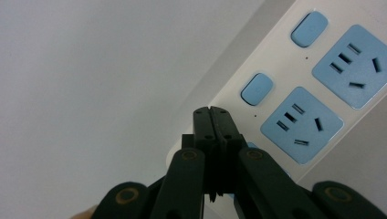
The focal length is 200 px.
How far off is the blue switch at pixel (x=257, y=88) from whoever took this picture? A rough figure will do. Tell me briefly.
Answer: Somewhere near 4 inches.
